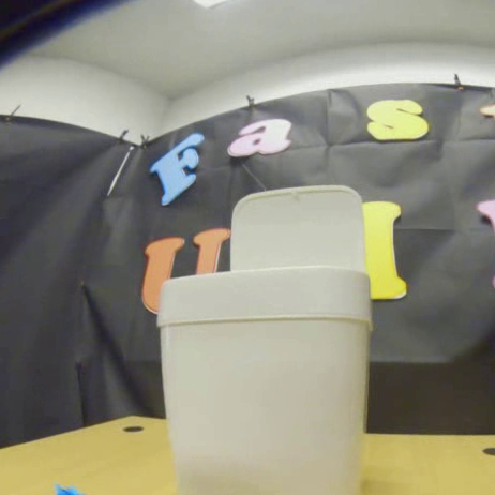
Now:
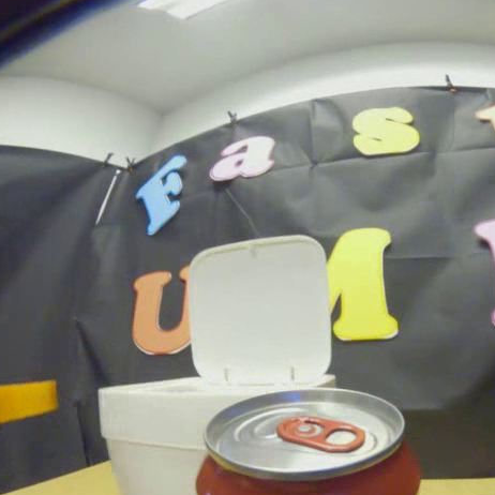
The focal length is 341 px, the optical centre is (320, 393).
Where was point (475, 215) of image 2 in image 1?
[477, 196]
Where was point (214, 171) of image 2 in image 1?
[232, 148]
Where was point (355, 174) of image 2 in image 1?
[367, 155]
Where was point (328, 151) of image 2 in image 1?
[343, 135]
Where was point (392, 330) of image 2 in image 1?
[401, 291]
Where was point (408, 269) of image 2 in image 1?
[416, 239]
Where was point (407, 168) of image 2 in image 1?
[416, 153]
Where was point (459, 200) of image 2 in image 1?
[463, 182]
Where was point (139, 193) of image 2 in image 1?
[154, 167]
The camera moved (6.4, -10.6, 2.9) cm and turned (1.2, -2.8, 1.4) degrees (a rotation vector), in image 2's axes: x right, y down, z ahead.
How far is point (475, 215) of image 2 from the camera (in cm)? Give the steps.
Same point in image 1: (477, 196)
Lens distortion: too large to triangulate
Estimated depth ≈ 63.1 cm
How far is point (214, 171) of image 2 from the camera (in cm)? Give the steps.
Same point in image 1: (232, 148)
Lens distortion: too large to triangulate
Estimated depth ≈ 87.0 cm
